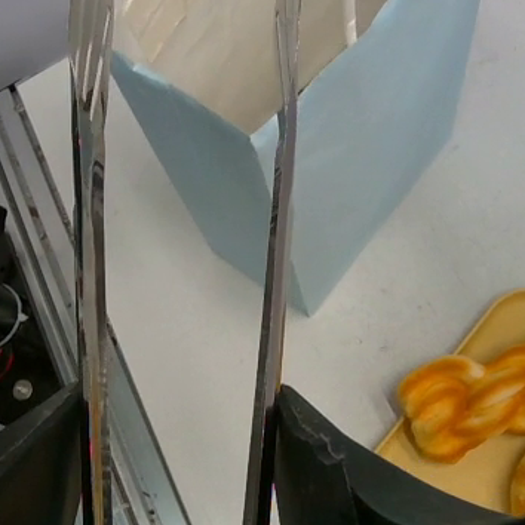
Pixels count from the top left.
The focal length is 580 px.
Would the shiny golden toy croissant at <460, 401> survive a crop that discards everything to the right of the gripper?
No
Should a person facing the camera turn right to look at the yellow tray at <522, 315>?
No
